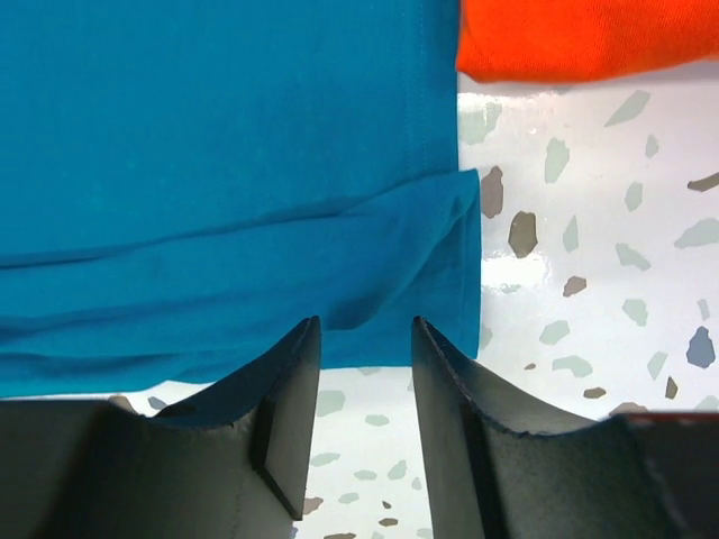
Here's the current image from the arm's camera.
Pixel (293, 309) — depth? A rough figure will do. ~20 centimeters
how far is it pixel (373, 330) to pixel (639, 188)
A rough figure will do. ~13 centimeters
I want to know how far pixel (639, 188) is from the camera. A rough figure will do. ~18 centimeters
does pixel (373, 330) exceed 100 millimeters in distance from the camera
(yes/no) Yes
